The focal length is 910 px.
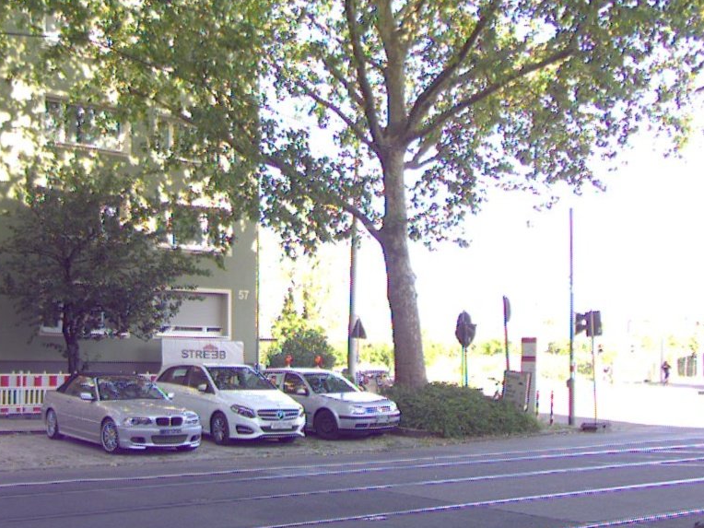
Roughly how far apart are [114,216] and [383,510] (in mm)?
18732

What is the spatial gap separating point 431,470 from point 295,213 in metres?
11.3

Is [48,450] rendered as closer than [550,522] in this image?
No

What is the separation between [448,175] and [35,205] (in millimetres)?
11583

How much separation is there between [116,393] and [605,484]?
875 centimetres

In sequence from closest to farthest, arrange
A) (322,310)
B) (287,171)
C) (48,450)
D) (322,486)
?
(322,486), (48,450), (287,171), (322,310)

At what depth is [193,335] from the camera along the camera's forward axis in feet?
98.4

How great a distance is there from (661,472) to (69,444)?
31.3ft

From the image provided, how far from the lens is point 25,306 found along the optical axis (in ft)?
88.7

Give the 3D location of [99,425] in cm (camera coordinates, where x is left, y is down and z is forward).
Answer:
(447, 271, 1544)

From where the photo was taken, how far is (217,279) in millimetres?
31796

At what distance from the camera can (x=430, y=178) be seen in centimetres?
2738

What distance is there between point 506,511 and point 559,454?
5989mm

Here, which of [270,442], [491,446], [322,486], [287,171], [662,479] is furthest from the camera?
[287,171]

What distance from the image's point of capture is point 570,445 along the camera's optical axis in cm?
1609

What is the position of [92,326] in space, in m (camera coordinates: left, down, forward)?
(8.39, 1.89, 28.45)

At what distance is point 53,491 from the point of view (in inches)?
368

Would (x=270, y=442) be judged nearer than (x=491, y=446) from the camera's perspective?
No

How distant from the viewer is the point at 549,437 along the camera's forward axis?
1854 centimetres

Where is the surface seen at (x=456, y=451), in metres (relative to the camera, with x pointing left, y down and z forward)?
(-1.64, 2.88, 14.67)

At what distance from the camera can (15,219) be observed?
27.0 metres

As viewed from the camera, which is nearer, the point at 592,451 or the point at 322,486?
the point at 322,486

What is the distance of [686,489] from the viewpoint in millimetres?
10620
